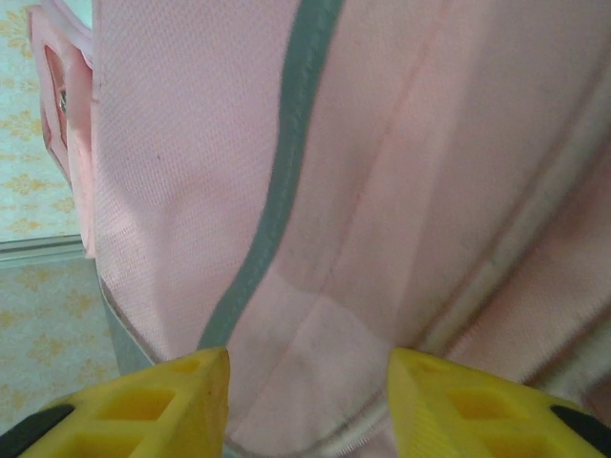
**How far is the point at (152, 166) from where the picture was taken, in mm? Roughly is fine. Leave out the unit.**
141

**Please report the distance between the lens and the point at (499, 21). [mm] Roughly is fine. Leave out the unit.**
66

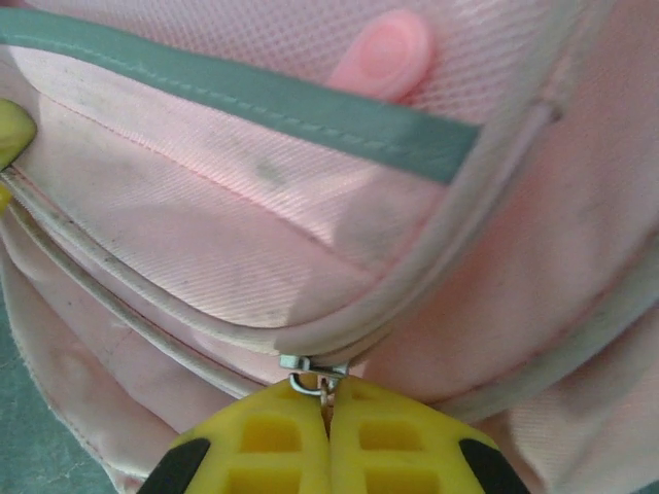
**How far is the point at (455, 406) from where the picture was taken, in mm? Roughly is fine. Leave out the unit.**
86

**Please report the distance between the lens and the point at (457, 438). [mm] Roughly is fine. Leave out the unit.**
64

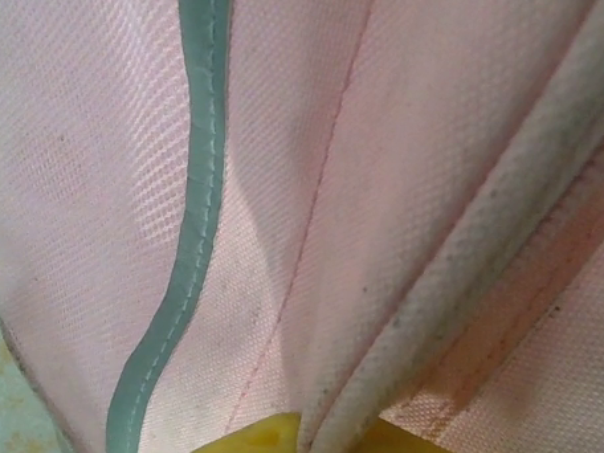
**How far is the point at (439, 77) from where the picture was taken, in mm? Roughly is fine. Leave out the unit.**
67

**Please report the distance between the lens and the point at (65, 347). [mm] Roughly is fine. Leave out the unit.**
156

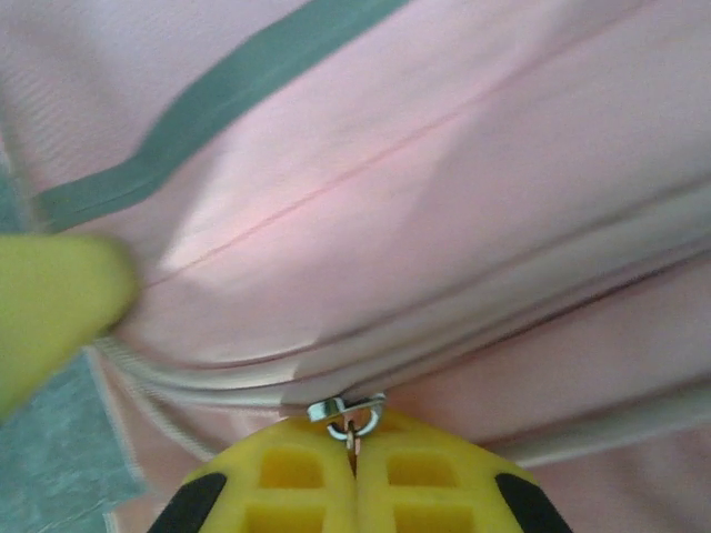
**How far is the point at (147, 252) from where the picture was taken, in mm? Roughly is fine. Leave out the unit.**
101

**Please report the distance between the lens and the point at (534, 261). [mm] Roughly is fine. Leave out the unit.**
75

